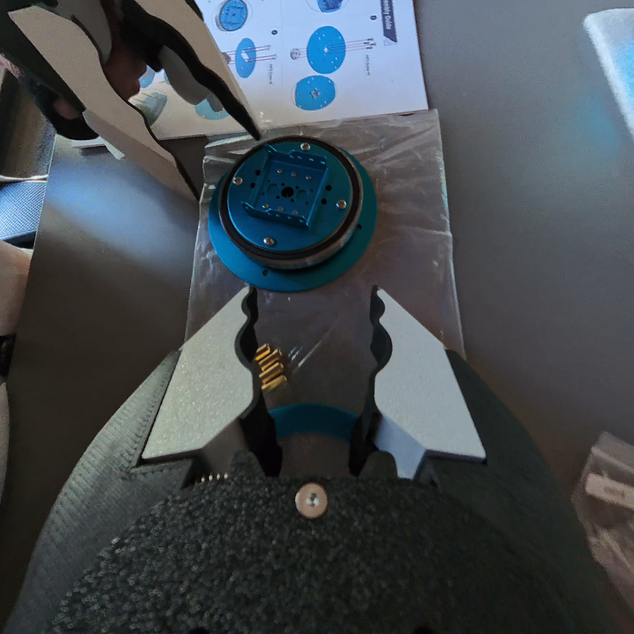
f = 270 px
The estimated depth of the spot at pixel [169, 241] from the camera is 7.7 in.
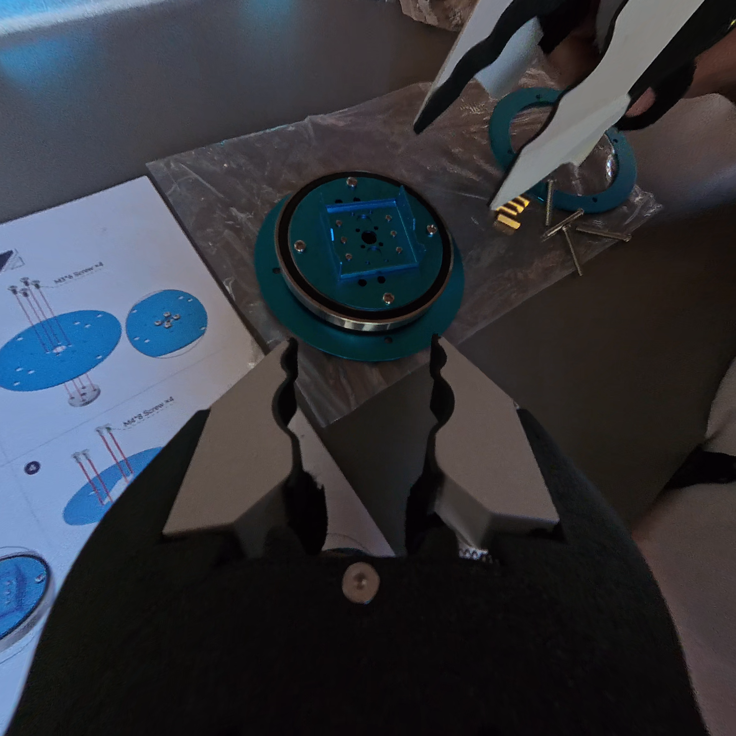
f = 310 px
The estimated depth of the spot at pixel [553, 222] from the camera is 8.4 in.
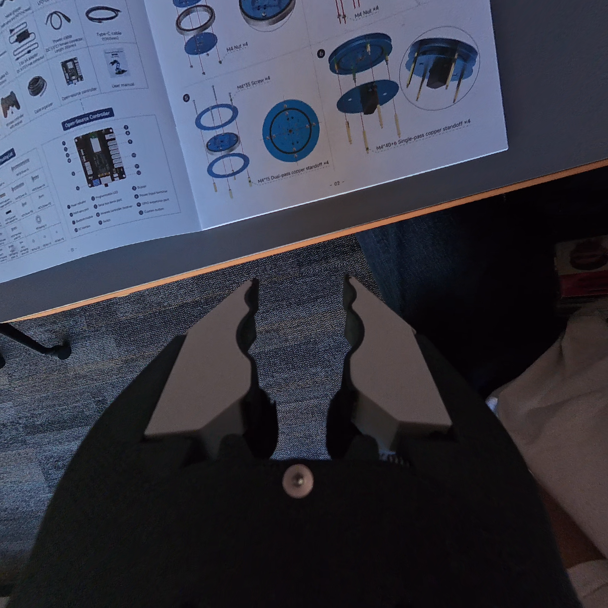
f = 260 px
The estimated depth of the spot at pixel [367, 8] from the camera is 6.3 in.
